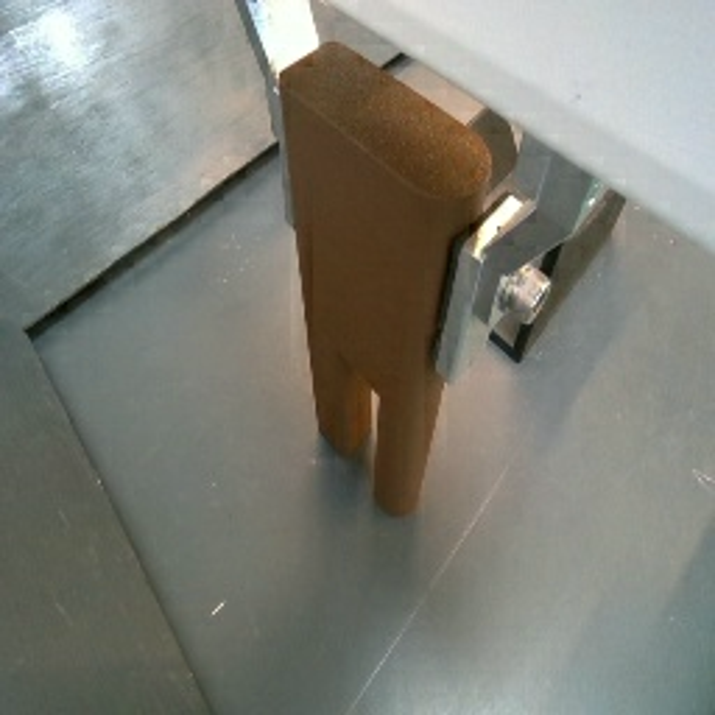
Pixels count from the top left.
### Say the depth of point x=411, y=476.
195mm.

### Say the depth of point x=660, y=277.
287mm.

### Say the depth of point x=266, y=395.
255mm.

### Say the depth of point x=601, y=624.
196mm.

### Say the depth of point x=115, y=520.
214mm.

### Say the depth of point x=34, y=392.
239mm.

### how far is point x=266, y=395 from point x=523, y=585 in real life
154mm.

